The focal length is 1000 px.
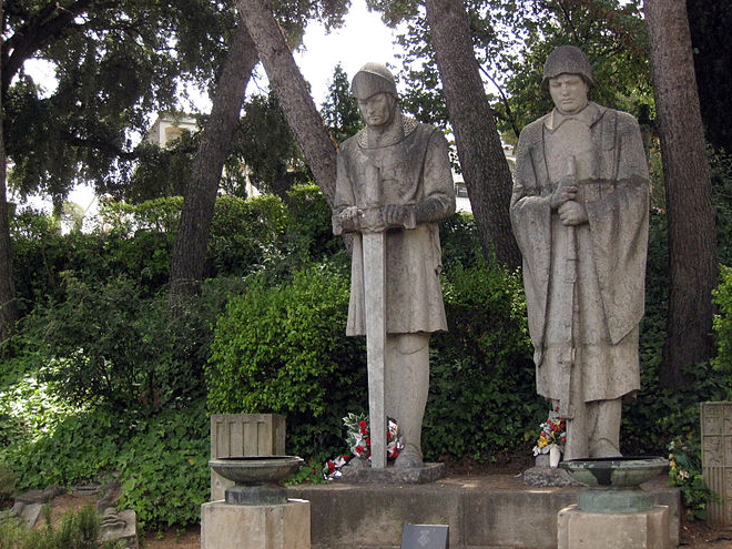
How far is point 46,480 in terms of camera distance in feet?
29.8

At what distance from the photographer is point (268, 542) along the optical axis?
553 centimetres

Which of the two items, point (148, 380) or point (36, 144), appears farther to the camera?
point (36, 144)

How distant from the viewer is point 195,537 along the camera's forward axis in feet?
25.7

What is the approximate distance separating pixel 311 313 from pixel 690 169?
3.41m

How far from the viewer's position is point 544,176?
7.00 metres

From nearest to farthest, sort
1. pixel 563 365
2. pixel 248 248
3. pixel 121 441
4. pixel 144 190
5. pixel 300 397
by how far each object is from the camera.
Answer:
pixel 563 365 < pixel 300 397 < pixel 121 441 < pixel 248 248 < pixel 144 190

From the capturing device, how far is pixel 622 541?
16.2ft

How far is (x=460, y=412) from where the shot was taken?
8237mm

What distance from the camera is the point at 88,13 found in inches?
648

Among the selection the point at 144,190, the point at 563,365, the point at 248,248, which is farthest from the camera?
the point at 144,190

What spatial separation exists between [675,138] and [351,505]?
13.7ft

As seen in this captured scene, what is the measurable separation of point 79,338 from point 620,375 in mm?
5516

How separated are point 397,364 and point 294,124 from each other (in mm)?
3711

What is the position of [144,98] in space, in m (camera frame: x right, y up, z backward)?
(-3.83, 3.05, -17.43)

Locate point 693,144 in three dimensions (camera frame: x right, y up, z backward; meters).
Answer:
(2.77, 1.10, -8.42)

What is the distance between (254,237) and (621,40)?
5985mm

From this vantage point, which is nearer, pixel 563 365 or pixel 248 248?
pixel 563 365

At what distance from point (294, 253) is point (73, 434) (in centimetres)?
422

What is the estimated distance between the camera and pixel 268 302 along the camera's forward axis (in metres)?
8.45

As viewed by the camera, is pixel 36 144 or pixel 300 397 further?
pixel 36 144

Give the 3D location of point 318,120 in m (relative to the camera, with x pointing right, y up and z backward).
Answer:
(-0.48, 1.56, -10.17)

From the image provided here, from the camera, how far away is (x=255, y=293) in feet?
28.6
